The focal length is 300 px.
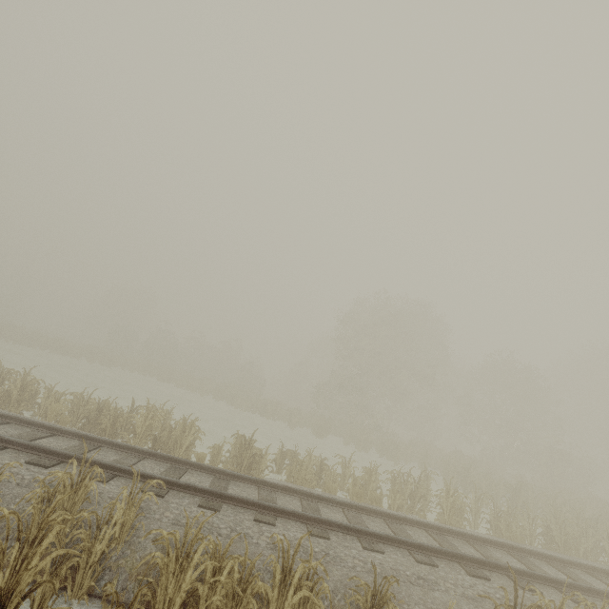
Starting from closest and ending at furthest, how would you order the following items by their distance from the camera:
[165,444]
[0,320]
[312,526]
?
[312,526] < [165,444] < [0,320]

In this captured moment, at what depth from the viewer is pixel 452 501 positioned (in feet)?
37.8

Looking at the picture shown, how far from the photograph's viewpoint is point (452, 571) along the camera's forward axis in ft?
21.9

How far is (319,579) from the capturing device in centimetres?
434

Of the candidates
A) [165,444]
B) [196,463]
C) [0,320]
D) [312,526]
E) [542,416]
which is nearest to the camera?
[312,526]

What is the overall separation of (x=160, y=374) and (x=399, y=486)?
29.5 m

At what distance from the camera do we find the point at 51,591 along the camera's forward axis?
12.7 feet

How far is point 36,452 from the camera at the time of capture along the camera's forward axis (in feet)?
22.1

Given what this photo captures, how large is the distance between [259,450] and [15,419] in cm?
706

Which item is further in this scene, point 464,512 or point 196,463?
point 464,512

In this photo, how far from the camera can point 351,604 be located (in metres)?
5.12

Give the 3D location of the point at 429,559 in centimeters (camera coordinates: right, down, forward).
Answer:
(281, 572, 684)

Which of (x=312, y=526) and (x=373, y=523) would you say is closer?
(x=312, y=526)

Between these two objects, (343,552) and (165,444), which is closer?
(343,552)

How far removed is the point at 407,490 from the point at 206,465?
8.36m

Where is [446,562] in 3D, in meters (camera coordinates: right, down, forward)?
(3.28, 5.96, 7.02)
